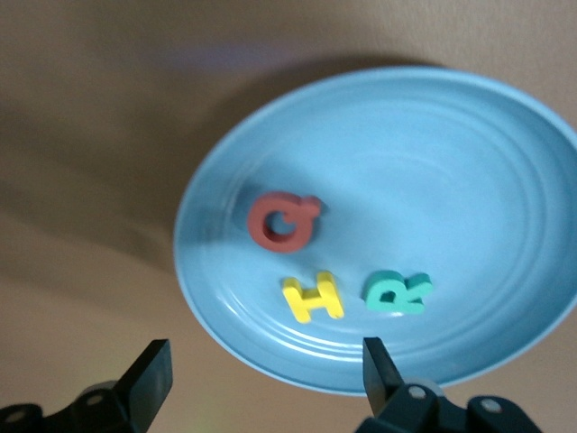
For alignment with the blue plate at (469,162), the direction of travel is right.
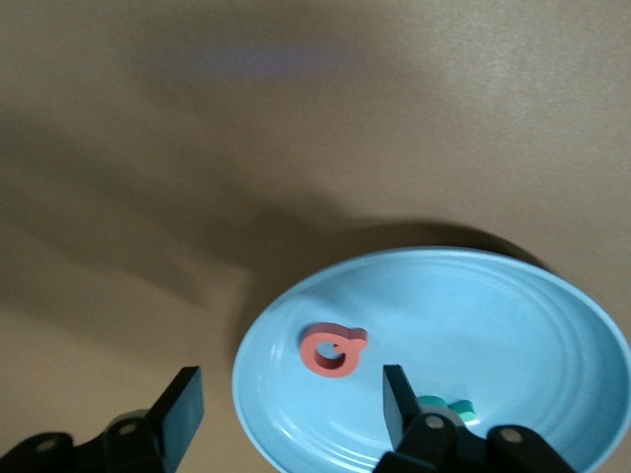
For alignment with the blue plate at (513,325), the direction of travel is right.
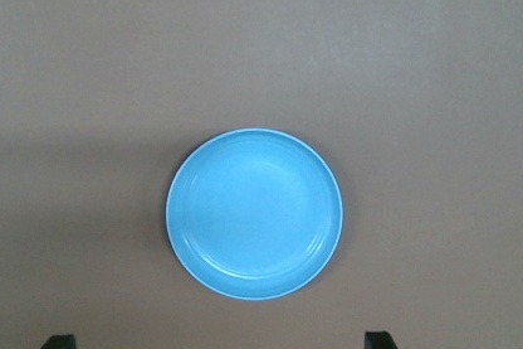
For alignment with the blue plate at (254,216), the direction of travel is right.
